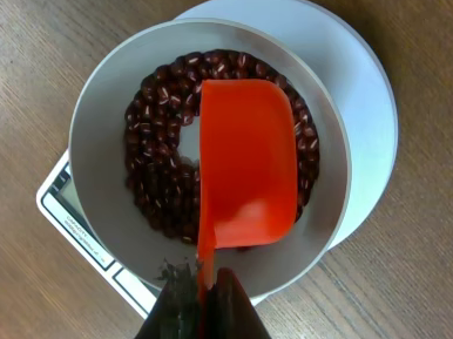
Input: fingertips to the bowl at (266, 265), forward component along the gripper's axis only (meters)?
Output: 0.06 meters
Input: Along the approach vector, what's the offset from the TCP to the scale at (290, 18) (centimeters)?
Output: 12 centimeters
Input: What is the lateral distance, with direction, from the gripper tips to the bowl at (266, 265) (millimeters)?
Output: 25 millimeters to the right
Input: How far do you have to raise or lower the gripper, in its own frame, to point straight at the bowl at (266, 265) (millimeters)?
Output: 50 millimeters down
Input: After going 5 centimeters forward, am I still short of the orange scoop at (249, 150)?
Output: No
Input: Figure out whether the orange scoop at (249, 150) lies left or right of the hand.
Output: Right
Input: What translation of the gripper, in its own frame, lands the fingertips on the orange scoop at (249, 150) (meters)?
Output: 0.01 meters to the right, 0.02 meters up and 0.03 meters forward
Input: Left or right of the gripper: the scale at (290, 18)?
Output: Right
